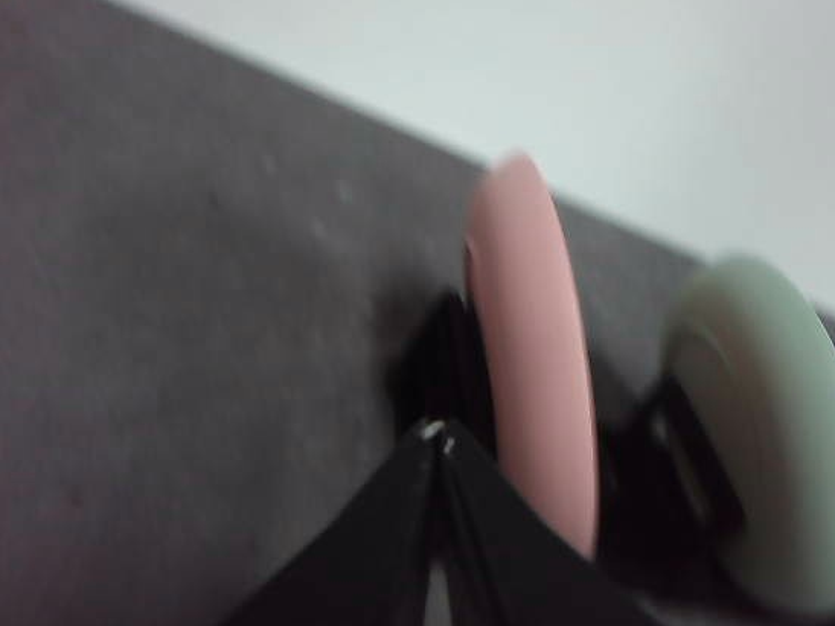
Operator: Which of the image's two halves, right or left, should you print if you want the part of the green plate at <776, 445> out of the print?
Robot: left
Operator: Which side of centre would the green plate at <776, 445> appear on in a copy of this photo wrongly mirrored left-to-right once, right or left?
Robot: left
